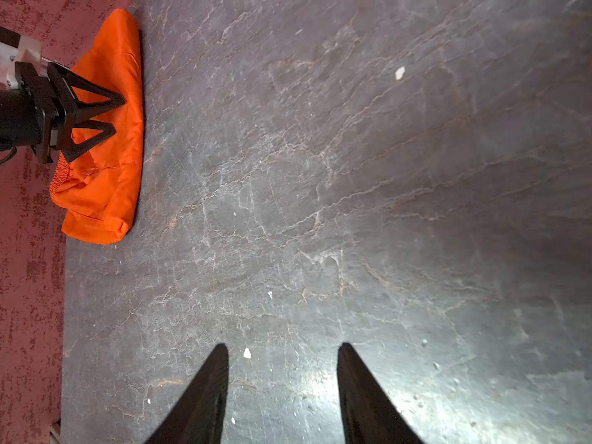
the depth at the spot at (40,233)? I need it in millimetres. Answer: 509 millimetres, roughly.
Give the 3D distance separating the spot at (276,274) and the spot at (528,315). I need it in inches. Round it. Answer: I get 6 inches.
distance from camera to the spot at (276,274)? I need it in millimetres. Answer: 215 millimetres.
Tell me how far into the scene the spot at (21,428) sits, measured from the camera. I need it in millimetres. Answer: That's 472 millimetres.
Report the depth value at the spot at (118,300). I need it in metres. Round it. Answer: Depth: 0.36 metres.
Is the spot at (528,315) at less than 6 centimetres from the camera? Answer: no
